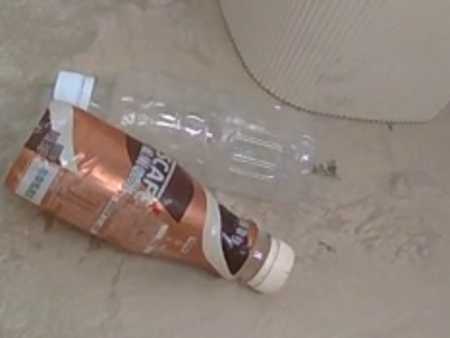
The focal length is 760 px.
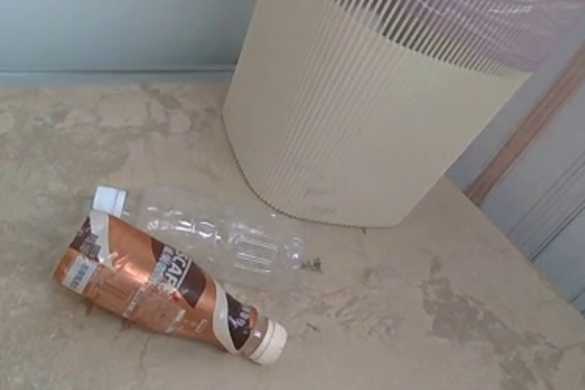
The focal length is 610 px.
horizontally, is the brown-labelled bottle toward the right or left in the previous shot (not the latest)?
Left
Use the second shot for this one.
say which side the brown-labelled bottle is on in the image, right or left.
Left
